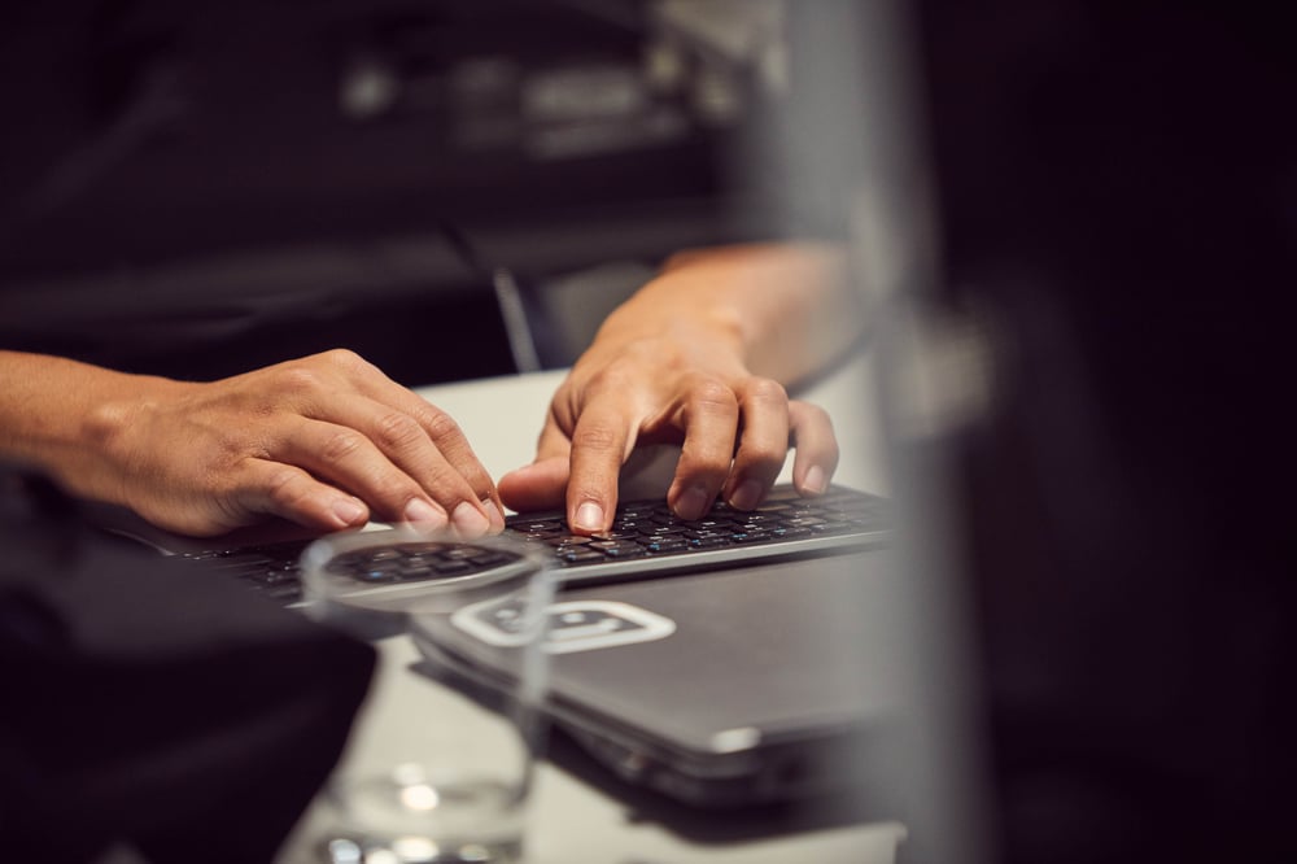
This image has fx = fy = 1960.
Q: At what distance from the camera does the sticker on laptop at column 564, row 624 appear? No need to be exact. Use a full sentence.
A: The sticker on laptop at column 564, row 624 is at a depth of 28 inches.
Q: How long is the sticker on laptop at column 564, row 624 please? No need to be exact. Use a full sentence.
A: Based on the photo, the length of the sticker on laptop at column 564, row 624 is estimated at 3 inches.
